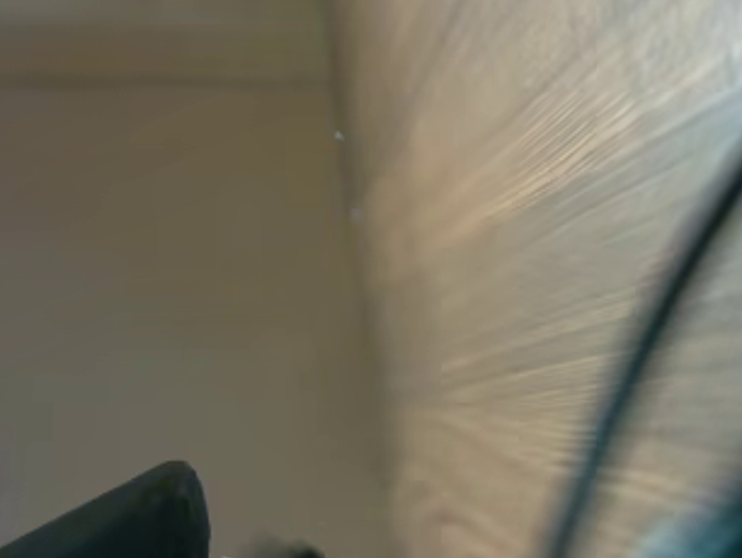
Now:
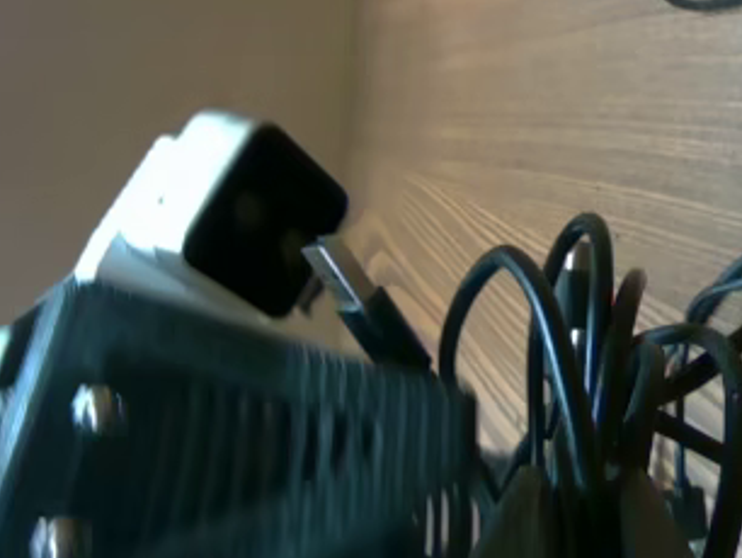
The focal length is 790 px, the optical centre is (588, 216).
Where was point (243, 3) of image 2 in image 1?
[260, 306]
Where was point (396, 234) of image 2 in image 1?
[435, 474]
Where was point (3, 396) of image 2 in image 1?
moved
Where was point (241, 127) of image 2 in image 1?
moved
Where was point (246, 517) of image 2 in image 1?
moved
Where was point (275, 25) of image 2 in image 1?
[291, 317]
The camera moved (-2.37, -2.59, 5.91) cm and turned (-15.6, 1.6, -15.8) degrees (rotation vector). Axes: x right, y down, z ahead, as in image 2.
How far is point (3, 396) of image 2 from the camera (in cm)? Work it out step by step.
Same point in image 1: it moved, so can't triangulate
Estimated depth ~ 12.0 cm
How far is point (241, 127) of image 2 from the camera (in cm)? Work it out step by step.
Same point in image 1: it moved, so can't triangulate
Estimated depth ~ 19.5 cm
